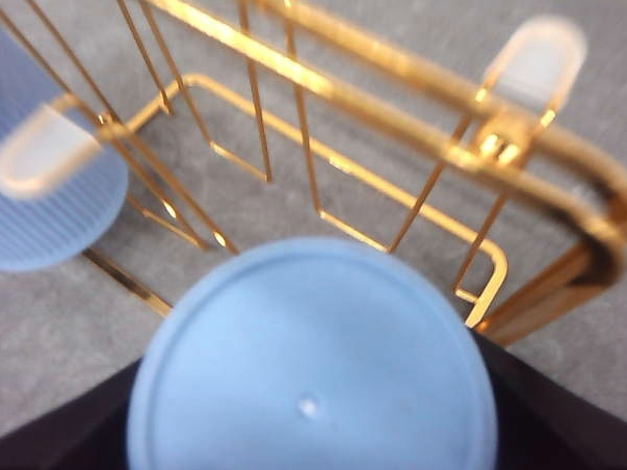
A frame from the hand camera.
distance from camera to point (7,287) = 0.257 meters.
line length point (277,92) to point (28,272) = 0.175 meters.
point (167,40) depth = 0.321 meters.
point (167,40)–point (7,287) distance = 0.184 meters.
point (96,40) depth (from camera) = 0.325 meters.
depth at point (28,272) = 0.259 meters.
farther from viewpoint point (62,290) vs point (263,324) = Point (62,290).
